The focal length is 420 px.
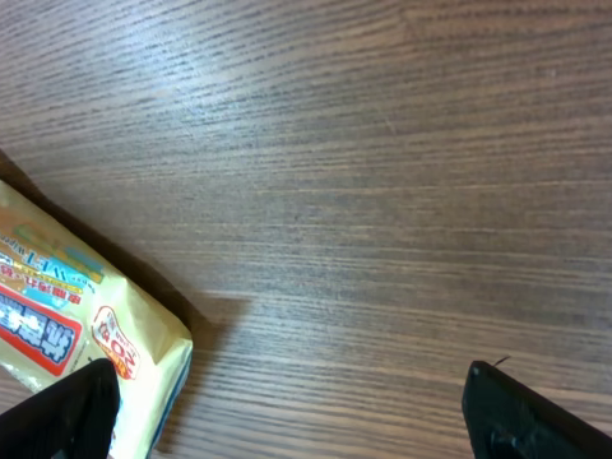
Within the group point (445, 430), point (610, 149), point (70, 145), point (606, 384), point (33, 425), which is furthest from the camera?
point (70, 145)

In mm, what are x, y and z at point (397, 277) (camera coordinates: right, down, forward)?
(35, 18, 159)

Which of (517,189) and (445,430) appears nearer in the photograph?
(517,189)

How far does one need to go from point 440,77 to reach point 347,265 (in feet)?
0.248

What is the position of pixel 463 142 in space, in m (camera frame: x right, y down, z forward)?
(0.050, -0.028, 0.134)

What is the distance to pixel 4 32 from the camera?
189mm

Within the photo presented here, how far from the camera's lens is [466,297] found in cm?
15.2

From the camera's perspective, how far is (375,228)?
0.509ft

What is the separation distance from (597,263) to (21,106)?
0.839 ft

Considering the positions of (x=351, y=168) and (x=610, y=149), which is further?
(x=351, y=168)

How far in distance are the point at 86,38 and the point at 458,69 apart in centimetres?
15.2

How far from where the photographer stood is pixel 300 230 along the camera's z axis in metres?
0.167

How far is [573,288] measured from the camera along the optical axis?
0.137 m

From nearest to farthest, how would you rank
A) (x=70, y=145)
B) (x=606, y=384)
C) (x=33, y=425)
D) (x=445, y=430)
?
(x=33, y=425) → (x=606, y=384) → (x=445, y=430) → (x=70, y=145)

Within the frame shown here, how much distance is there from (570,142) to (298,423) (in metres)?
0.168

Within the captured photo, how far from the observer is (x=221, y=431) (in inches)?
9.09

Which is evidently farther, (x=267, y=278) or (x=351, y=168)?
(x=267, y=278)

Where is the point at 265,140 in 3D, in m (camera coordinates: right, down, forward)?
(-0.016, -0.034, 0.159)

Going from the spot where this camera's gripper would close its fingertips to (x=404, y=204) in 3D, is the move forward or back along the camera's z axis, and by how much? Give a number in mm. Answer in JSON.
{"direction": "forward", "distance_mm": 53}

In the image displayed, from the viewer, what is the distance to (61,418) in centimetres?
7.1

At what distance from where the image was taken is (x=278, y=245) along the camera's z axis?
173 mm

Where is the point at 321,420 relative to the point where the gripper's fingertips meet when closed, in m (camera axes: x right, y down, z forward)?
(0.011, 0.057, 0.104)

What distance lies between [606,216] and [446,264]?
4.9 centimetres

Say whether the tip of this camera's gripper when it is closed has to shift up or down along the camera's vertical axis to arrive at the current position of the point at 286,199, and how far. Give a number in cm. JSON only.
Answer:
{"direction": "up", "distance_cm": 4.6}

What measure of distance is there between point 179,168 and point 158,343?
8.0 centimetres

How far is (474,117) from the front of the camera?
0.428 feet

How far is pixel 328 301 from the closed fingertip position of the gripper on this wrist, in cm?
8.0
